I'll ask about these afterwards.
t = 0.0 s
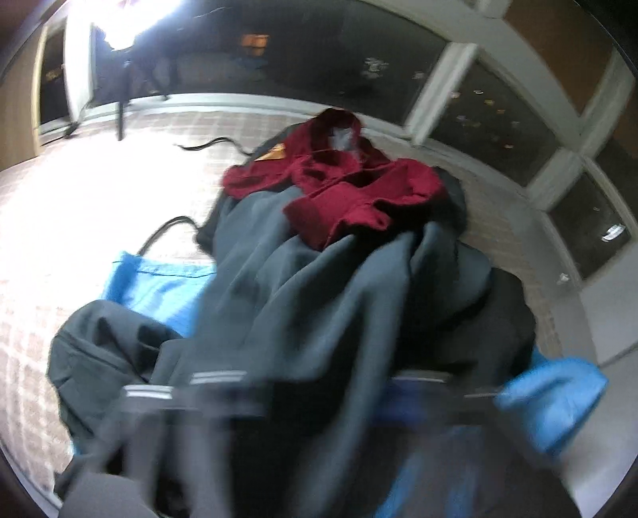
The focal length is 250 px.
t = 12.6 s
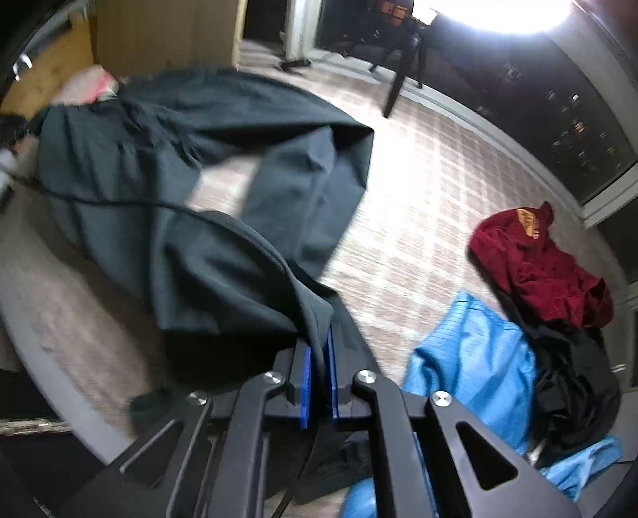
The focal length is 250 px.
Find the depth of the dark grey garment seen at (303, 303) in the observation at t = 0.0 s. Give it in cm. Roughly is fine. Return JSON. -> {"answer_cm": 11}
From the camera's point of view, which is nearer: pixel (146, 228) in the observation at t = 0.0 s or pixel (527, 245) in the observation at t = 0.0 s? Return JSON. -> {"answer": "pixel (146, 228) in the observation at t = 0.0 s"}
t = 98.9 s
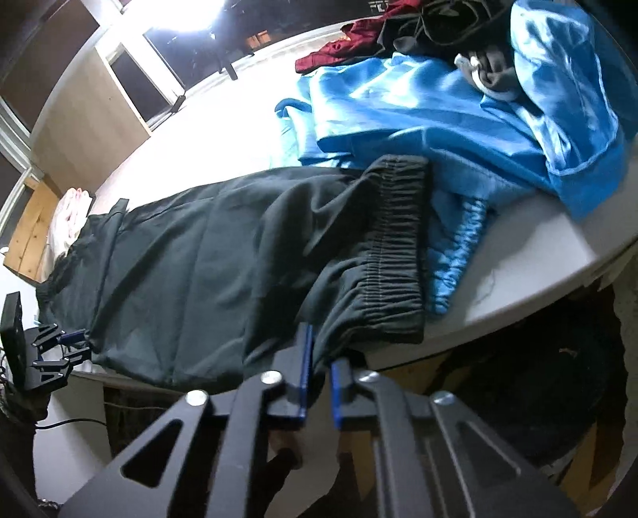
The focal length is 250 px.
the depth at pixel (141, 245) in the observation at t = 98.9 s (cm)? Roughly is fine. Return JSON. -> {"answer_cm": 23}
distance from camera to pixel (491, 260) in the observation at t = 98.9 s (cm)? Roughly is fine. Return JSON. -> {"answer_cm": 13}
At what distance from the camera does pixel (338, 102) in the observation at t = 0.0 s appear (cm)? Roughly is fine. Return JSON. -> {"answer_cm": 53}
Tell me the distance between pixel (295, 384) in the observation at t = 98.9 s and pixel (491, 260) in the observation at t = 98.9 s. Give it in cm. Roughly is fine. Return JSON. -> {"answer_cm": 14}
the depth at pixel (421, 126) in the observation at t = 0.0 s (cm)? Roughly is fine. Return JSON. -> {"answer_cm": 55}
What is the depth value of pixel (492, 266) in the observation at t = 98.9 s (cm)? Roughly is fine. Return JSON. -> {"answer_cm": 13}
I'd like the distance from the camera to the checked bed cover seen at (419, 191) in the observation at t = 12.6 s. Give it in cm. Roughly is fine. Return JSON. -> {"answer_cm": 28}
